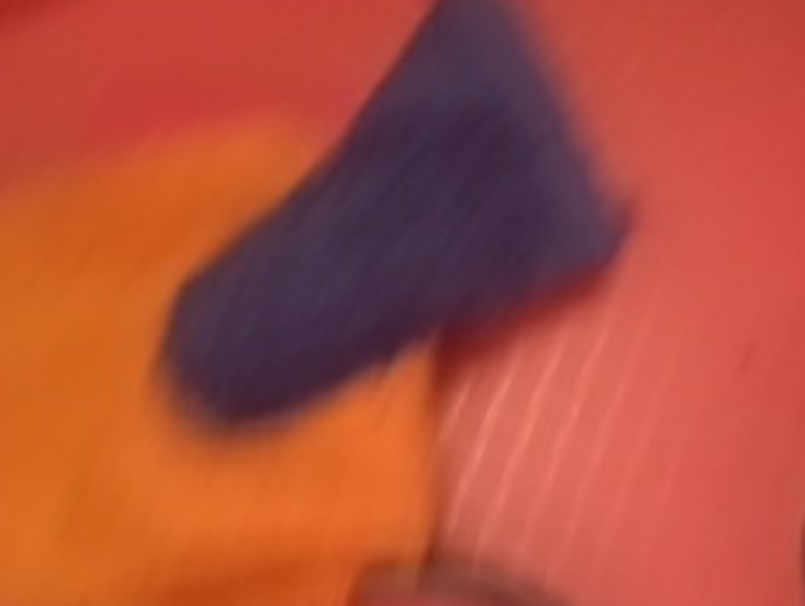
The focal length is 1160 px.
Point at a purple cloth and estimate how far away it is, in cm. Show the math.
Location: (456, 208)
Opposite edges: (176, 298), (557, 105)
Size in pixels = sqrt((557 - 176)^2 + (298 - 105)^2) = 427 px
Real size ≈ 9.1 cm
Distance from the camera = focal length * real size / size in pixels = 1160 * 9.1 / 427 = 24.7 cm
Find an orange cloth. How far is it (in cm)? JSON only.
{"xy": [155, 548], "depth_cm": 23.5}
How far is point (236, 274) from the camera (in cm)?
23.7
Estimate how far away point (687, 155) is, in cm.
28.4
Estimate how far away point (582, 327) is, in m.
0.274
